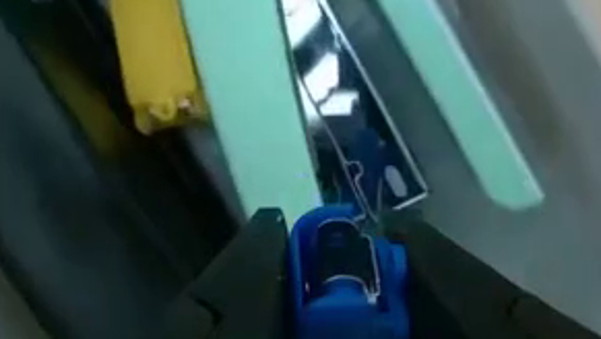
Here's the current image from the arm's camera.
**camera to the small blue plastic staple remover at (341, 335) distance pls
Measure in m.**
About 0.083 metres from the camera.

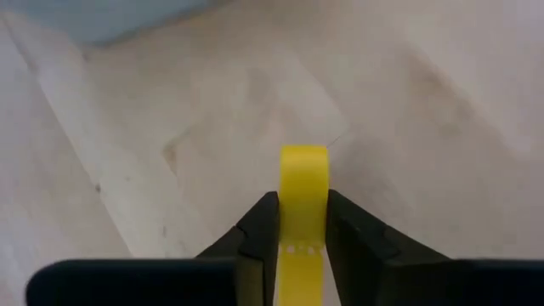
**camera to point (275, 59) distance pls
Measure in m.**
About 0.153 metres from the camera.

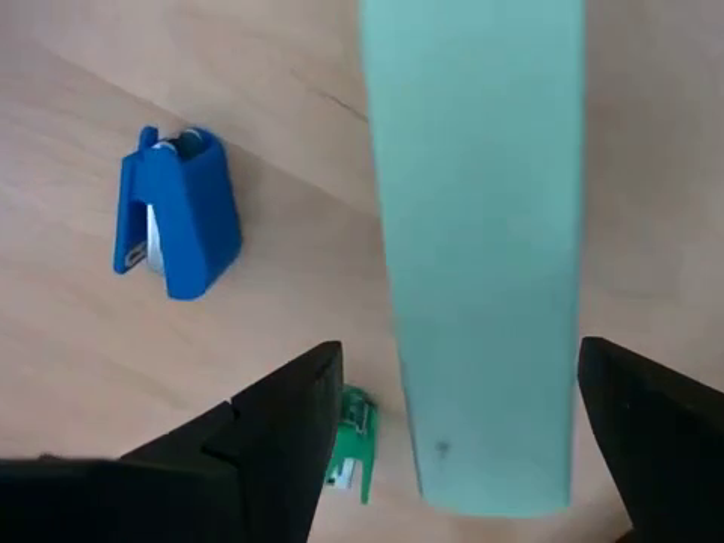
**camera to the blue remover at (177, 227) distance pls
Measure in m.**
About 0.112 metres from the camera.

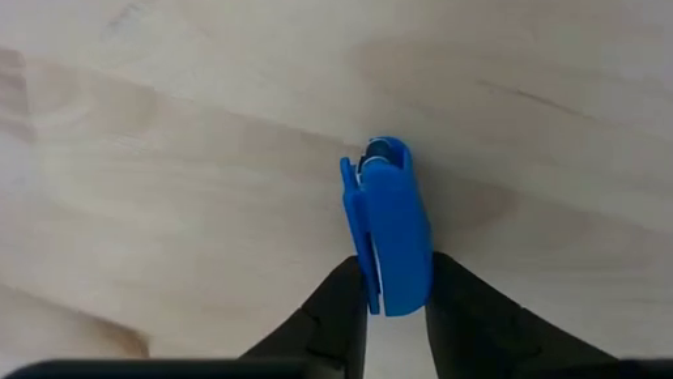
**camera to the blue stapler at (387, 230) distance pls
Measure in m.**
About 0.087 metres from the camera.

